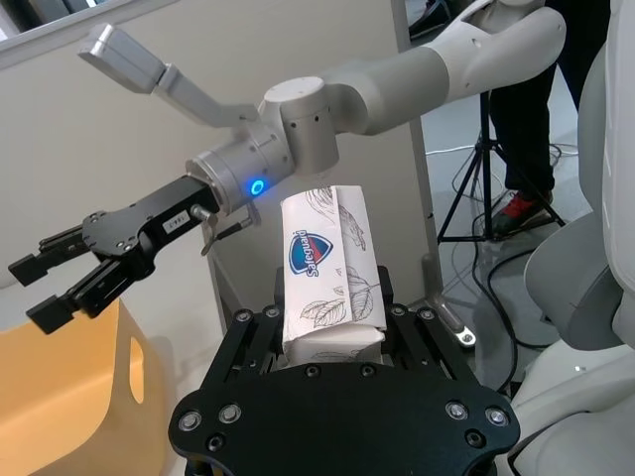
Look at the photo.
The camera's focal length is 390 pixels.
Find the depth of the pack at (327, 269). In inches, please. Return JSON.

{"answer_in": 5.7}

what's the real distance the point at (367, 403) to the pack at (327, 269)
In inches, please. Return JSON.

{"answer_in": 2.1}

Looking at this photo, would you say the point at (236, 115) is nearer to the camera than the point at (81, 124)? Return JSON.

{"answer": true}

